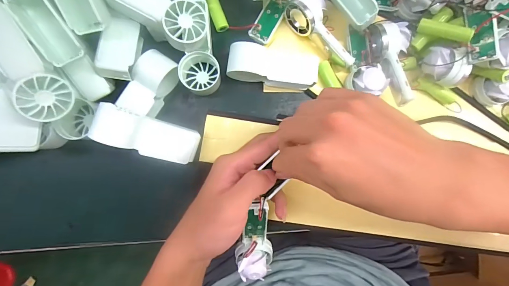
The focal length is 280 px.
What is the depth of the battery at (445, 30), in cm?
28.6
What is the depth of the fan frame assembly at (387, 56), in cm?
30.0
